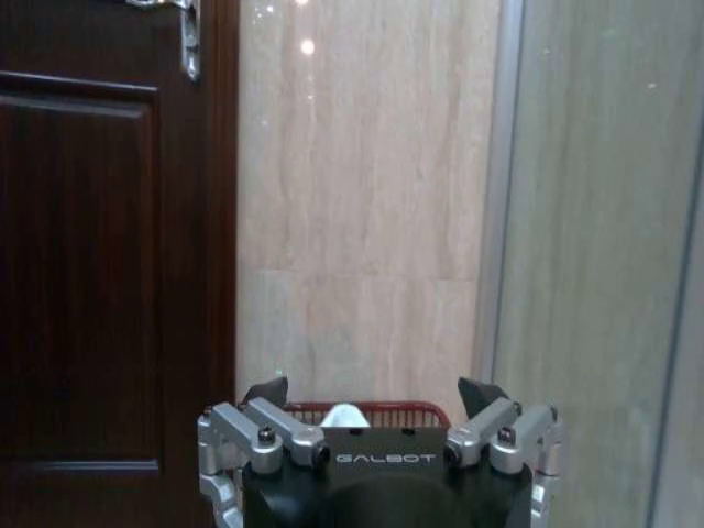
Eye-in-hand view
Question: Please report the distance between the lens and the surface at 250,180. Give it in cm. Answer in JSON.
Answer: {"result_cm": 70.0}

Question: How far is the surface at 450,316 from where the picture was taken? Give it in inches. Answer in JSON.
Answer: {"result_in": 30.1}

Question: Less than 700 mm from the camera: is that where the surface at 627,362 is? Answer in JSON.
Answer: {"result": true}

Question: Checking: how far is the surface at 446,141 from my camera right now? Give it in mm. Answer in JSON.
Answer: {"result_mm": 727}

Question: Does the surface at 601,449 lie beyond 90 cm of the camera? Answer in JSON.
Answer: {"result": false}

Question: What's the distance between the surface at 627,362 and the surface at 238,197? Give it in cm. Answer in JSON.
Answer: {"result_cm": 65.0}

